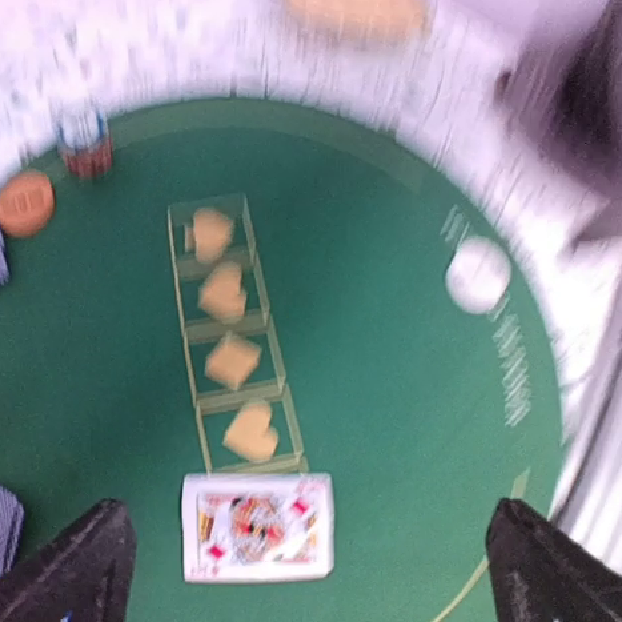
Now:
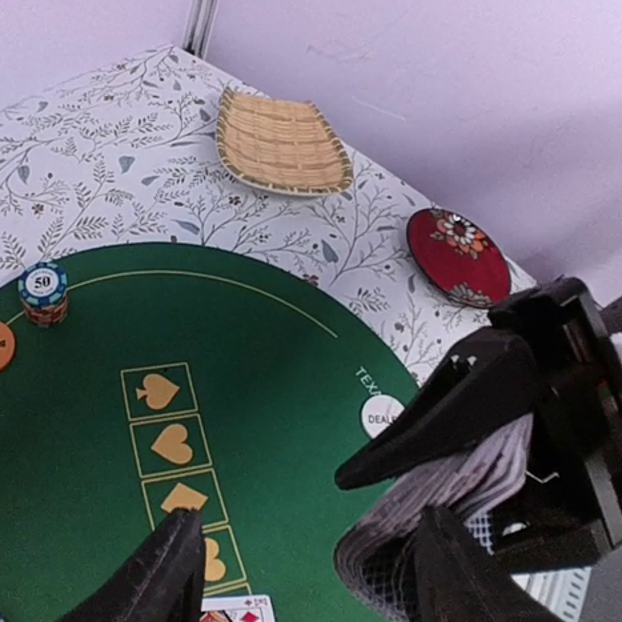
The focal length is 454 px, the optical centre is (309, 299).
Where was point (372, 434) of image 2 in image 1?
[457, 299]
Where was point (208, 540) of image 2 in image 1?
[258, 411]
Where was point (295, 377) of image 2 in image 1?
[369, 229]
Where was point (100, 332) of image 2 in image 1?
[148, 180]
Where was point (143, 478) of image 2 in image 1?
[186, 339]
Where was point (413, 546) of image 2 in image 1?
on the gripper
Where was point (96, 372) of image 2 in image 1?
[141, 221]
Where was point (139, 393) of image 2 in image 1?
[187, 246]
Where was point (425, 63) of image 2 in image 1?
out of view
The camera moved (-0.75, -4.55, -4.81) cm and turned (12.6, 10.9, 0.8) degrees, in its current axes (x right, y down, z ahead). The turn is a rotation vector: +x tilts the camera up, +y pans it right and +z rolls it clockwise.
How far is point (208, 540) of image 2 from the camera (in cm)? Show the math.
Same point in image 1: (258, 411)
Lens distortion: too large to triangulate
Depth ≈ 28.7 cm
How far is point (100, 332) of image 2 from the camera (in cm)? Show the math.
Same point in image 1: (148, 180)
Lens distortion: too large to triangulate
Depth ≈ 34.9 cm
